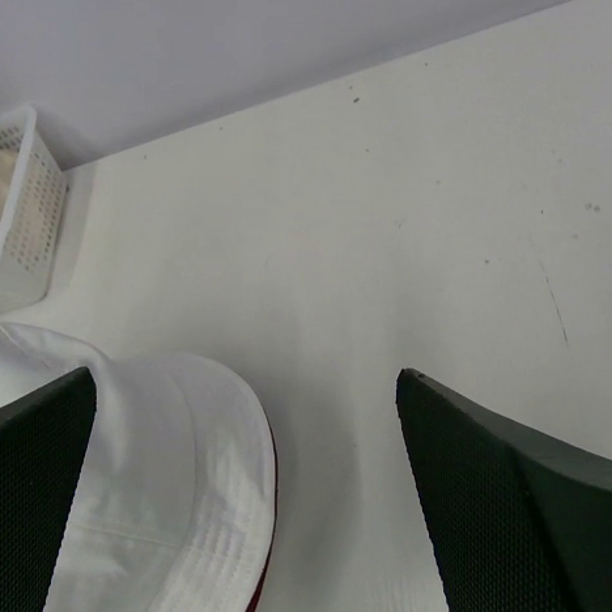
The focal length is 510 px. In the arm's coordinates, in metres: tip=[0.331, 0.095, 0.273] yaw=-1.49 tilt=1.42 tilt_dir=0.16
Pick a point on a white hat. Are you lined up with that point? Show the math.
White hat: pixel (169, 536)
Going straight down, the gripper lands at: (418, 505)
Error right in the image: about -0.090 m
Error up in the image: about -0.030 m
Image right, in the arm's axes = (cos(yaw), sin(yaw)) = (cos(-1.49), sin(-1.49)) = (0.081, -0.997)
Image up, in the arm's axes = (-sin(yaw), cos(yaw)) = (0.997, 0.081)
Move = error right * image right + error up * image up = -0.090 * (0.081, -0.997) + (-0.030) * (0.997, 0.081) = (-0.037, 0.087) m
New position = tip + move = (0.331, 0.095) + (-0.037, 0.087) = (0.294, 0.182) m
Length of the move = sqrt((-0.037)^2 + 0.087^2) = 0.095 m
Lined up (within 0.02 m)? 0.095 >= 0.02, so no
